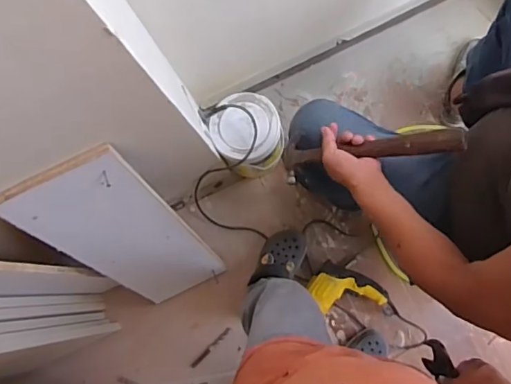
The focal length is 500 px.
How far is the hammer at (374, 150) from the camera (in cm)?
84.9
